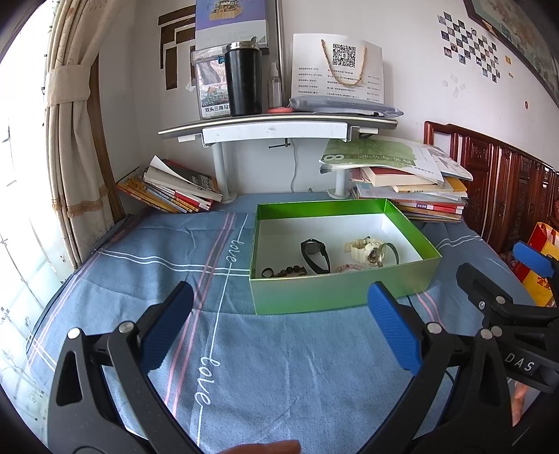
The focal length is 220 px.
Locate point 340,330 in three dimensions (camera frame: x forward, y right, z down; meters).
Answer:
(0.247, 0.080, 0.143)

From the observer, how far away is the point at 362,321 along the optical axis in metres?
0.255

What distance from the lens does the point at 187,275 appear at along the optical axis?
34.9 centimetres

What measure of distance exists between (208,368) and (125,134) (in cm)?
67.2

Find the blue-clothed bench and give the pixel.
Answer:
(265,366)

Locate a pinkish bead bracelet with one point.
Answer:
(349, 266)

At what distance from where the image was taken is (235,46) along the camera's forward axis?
0.299 m

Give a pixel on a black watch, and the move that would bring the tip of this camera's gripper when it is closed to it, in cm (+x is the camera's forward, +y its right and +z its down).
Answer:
(314, 254), offset (24.6, 6.3, 2.3)

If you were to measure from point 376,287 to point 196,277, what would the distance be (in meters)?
0.321

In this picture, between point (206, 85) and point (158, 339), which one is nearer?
point (158, 339)

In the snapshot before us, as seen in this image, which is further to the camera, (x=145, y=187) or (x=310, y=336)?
(x=145, y=187)

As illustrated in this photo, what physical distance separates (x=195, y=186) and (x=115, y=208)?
0.834ft

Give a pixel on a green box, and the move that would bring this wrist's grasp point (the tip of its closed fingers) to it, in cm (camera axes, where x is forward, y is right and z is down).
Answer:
(344, 285), offset (12.0, 8.2, 4.4)

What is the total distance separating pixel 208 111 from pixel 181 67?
25.9cm

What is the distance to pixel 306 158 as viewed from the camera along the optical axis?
636 millimetres

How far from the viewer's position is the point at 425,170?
0.341m

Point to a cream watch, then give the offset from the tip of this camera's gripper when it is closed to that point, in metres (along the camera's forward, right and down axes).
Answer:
[361, 246], offset (0.234, 0.148, 0.010)

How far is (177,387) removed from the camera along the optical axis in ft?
0.569

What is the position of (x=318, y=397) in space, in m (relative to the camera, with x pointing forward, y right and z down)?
(0.170, 0.042, 0.189)

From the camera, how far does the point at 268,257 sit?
376mm

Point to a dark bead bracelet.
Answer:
[291, 270]

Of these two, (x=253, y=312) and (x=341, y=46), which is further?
(x=341, y=46)

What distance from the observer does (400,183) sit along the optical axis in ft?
1.291
